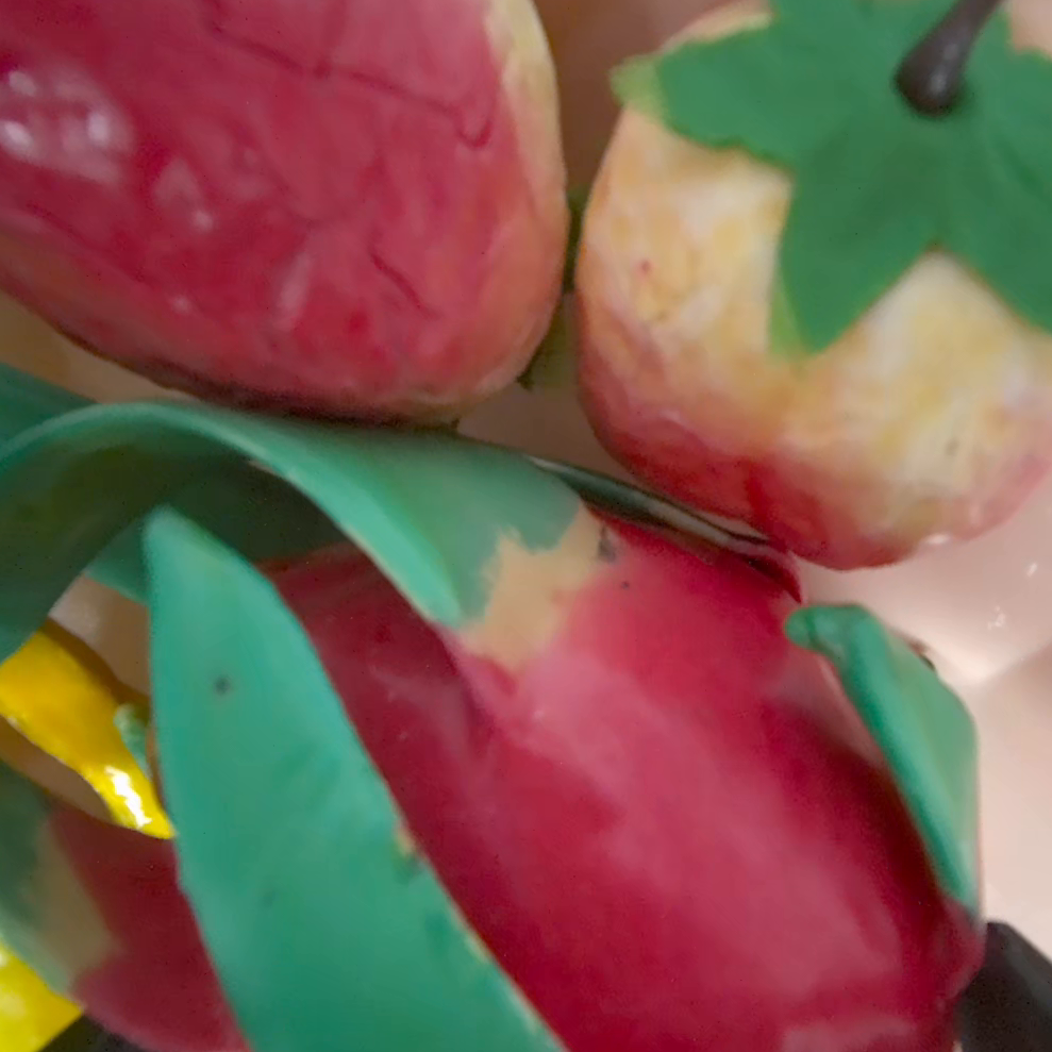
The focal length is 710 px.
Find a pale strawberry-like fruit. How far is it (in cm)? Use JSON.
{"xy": [880, 446], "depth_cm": 6.9}
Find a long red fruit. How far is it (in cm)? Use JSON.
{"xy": [234, 145], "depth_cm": 5.5}
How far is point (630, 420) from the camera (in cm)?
8.1
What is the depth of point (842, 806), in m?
0.075
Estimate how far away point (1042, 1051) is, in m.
0.076
